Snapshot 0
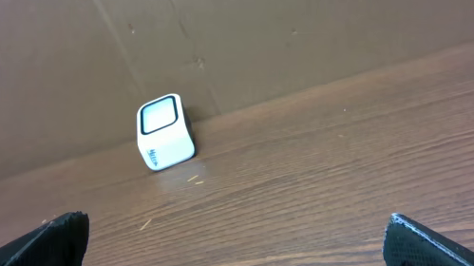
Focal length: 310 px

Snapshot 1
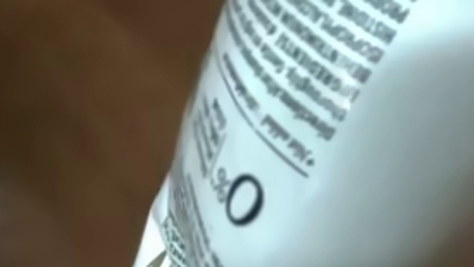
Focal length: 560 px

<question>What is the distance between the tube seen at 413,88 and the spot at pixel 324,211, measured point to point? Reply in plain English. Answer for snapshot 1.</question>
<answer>Straight-line distance, the tube seen at 413,88 to the spot at pixel 324,211: 1.7 cm.</answer>
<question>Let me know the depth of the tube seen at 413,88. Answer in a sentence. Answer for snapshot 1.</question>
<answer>From where the picture was taken, the tube seen at 413,88 is about 5.7 cm away.</answer>
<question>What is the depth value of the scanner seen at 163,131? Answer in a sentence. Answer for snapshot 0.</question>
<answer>The scanner seen at 163,131 has a depth from the camera of 53.1 cm.</answer>
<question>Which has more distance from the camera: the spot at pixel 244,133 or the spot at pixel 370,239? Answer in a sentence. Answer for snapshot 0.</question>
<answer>Of the spot at pixel 370,239 and the spot at pixel 244,133, the one with the larger depth is the spot at pixel 244,133.</answer>
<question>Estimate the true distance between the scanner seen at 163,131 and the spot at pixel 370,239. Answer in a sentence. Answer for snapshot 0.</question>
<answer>As the crow flies, the scanner seen at 163,131 to the spot at pixel 370,239 is 36.2 cm.</answer>
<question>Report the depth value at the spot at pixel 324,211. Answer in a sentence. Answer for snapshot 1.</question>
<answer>The camera's distance to the spot at pixel 324,211 comes out to 6.3 cm.</answer>
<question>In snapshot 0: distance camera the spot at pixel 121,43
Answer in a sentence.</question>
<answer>Looking through the camera, the spot at pixel 121,43 is about 61.7 cm away.</answer>
